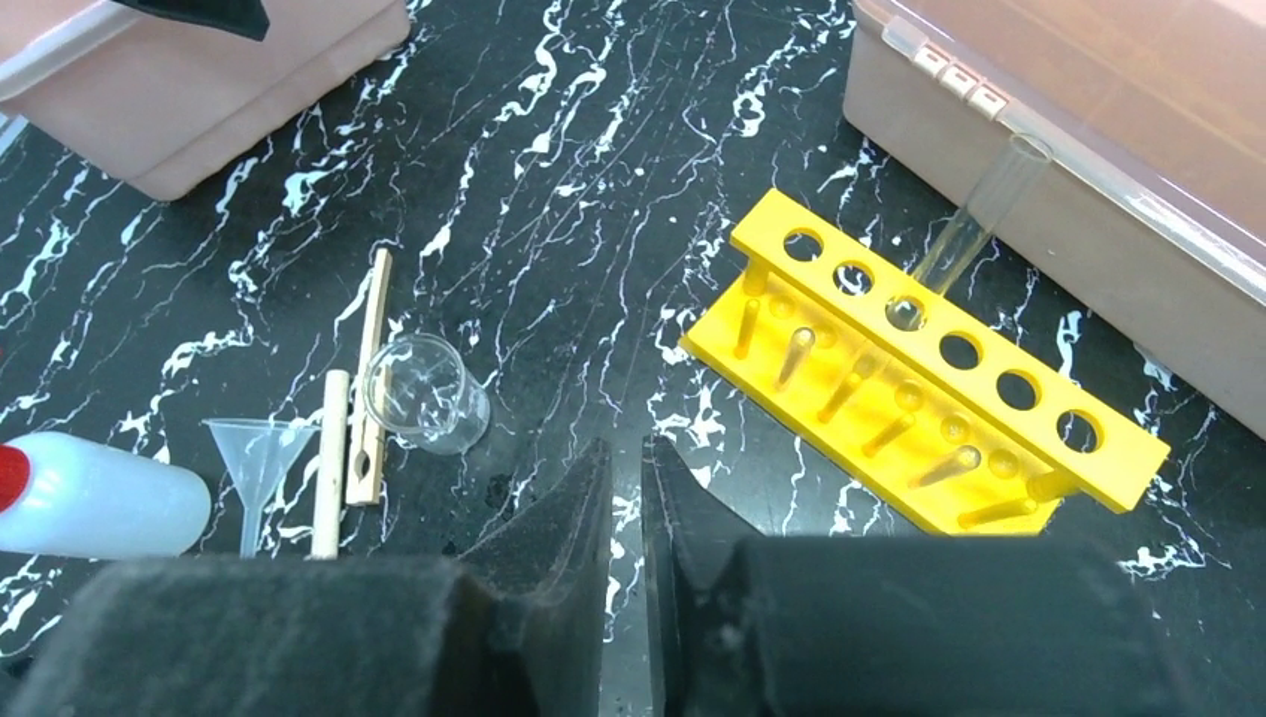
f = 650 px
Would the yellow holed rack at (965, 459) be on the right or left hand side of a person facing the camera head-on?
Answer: left
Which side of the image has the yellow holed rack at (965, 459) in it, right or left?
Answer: right
